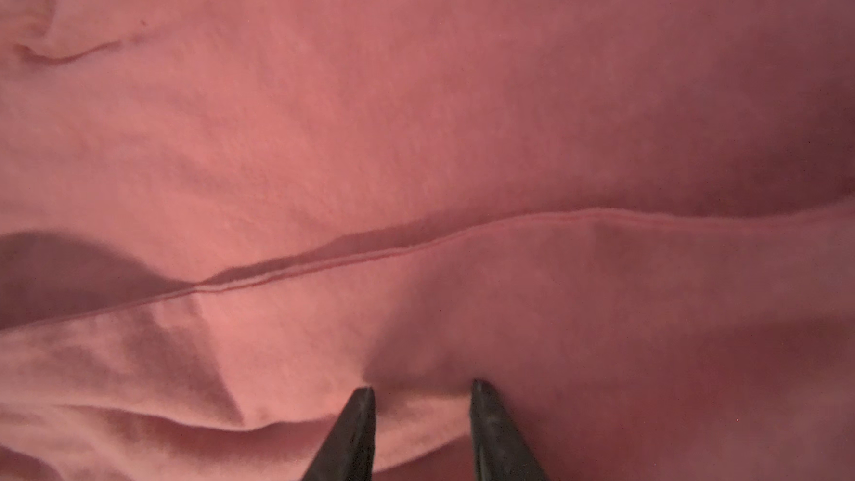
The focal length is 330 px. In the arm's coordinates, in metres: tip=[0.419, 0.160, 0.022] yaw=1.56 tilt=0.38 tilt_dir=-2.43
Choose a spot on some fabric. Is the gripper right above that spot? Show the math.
Fabric: pixel (405, 167)
Where the gripper would land: (418, 403)
Gap right in the image ≈ -0.005 m
Gap up in the image ≈ 0.064 m
Image right, in the arm's axes = (cos(yaw), sin(yaw)) = (cos(1.56), sin(1.56)) = (0.011, 1.000)
Image up, in the arm's axes = (-sin(yaw), cos(yaw)) = (-1.000, 0.011)
Move = gap right * image right + gap up * image up = -0.005 * (0.011, 1.000) + 0.064 * (-1.000, 0.011) = (-0.064, -0.004) m
Target = tip + move = (0.419, 0.160) + (-0.064, -0.004) = (0.355, 0.156) m
Length of the move = sqrt((-0.064)^2 + (-0.004)^2) = 0.064 m
Lined up (within 0.02 m)? 0.064 >= 0.02, so no
